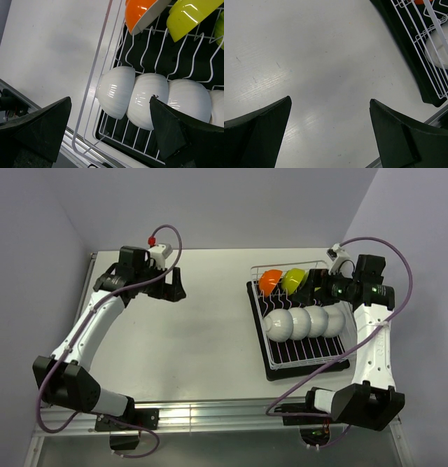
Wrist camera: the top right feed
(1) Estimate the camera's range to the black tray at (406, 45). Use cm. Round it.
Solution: 38 centimeters.
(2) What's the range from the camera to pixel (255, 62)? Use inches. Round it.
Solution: 13 inches.
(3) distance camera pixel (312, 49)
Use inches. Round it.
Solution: 14 inches.
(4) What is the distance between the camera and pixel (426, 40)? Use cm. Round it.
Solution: 37 centimeters.
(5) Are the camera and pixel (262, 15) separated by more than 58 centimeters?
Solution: No.
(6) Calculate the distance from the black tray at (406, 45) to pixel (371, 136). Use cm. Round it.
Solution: 28 centimeters.
